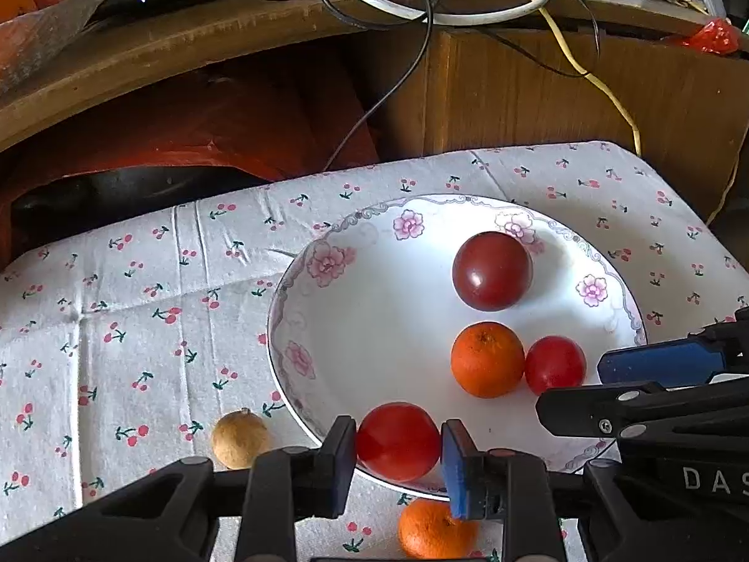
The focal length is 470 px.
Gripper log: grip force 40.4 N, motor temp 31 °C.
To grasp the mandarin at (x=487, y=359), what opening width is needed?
Approx. 0.034 meters
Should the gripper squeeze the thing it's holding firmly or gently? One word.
Gently
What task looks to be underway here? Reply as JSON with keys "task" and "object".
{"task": "picking up or placing fruit at the dish", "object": "round red fruit"}
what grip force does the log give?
The log gives a grip force of 40.4 N.
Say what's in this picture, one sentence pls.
A black gripper holds a round red fruit at the edge of a white flower-patterned dish with other round fruits in it, on a table with a cherry-print cloth.
